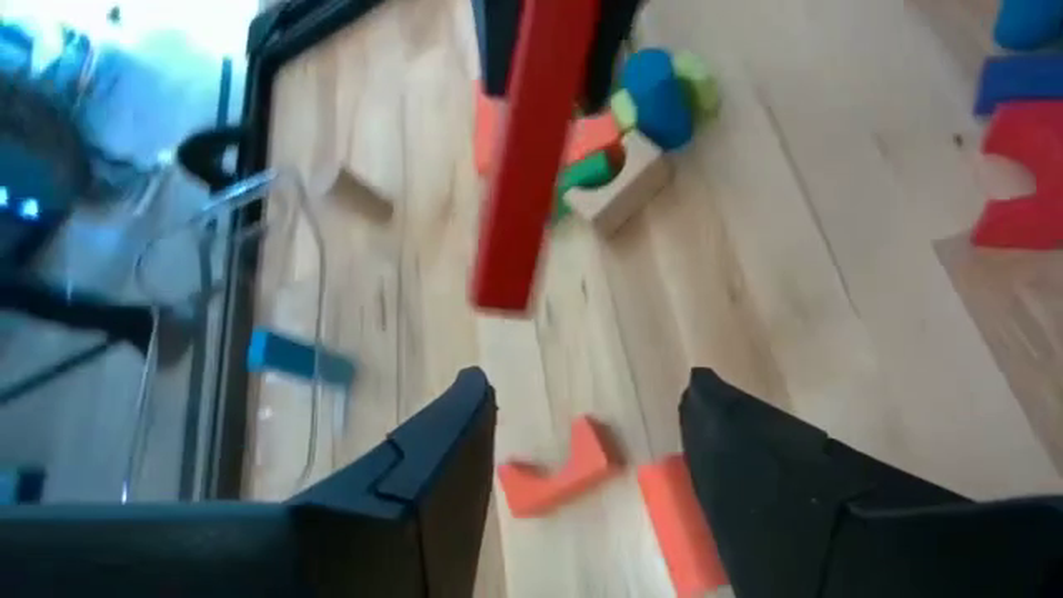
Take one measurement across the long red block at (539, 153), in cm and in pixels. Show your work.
True size ≈ 1.3 cm
Opposite edges: (502, 146), (560, 158)
Apparent size = sqrt((560 - 502)^2 + (158 - 146)^2) = 59 px
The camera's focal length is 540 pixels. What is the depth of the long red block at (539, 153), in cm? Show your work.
Distance = focal length * true size / apparent size = 540 * 1.3 / 59 = 11.9 cm
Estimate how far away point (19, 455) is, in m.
2.16
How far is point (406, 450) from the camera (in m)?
0.07
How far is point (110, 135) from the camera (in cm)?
291.9
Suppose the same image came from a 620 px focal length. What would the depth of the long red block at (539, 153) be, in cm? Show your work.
Distance = focal length * true size / apparent size = 620 * 1.3 / 59 = 13.7 cm
